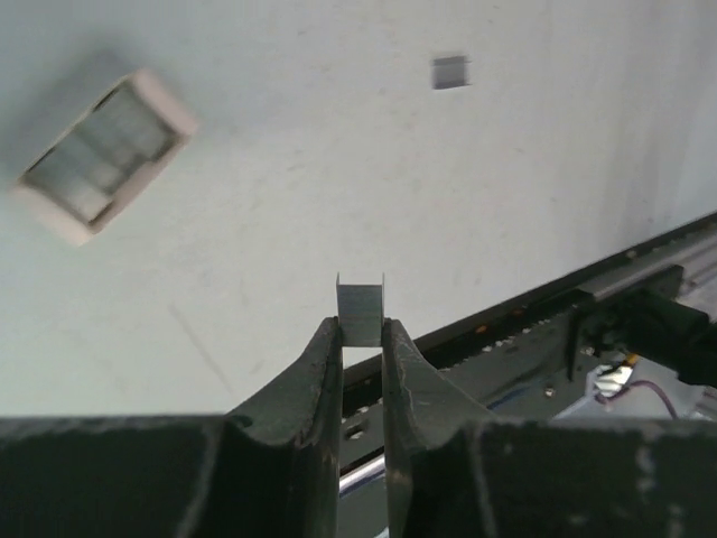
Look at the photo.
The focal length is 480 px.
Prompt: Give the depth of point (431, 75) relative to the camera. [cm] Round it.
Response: ~27cm

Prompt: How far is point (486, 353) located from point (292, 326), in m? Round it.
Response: ~0.18m

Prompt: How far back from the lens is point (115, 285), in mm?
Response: ~208mm

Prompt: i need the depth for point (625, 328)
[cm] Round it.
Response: ~47cm

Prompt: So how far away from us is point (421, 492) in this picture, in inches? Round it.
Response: ~2in

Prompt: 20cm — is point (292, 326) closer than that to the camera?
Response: no

